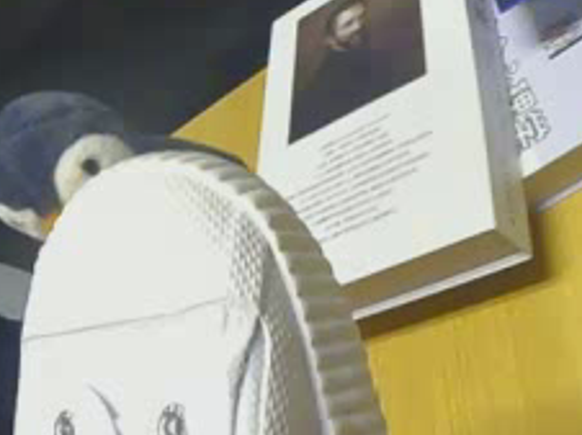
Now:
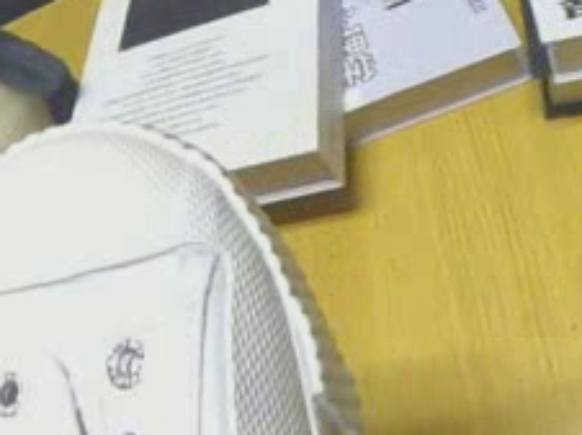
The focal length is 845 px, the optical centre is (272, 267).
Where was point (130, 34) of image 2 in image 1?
[296, 126]
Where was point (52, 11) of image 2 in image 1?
[219, 112]
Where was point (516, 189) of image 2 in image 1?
out of view
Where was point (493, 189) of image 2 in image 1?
out of view
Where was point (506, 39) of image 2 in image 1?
out of view
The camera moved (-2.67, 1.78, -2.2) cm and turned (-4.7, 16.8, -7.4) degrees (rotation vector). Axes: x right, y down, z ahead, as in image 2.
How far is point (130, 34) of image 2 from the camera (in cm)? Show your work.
Same point in image 1: (296, 126)
Lens distortion: too large to triangulate
Depth by eye ≈ 53.0 cm
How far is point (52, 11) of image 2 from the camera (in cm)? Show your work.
Same point in image 1: (219, 112)
Lens distortion: too large to triangulate
Depth by eye ≈ 75.5 cm
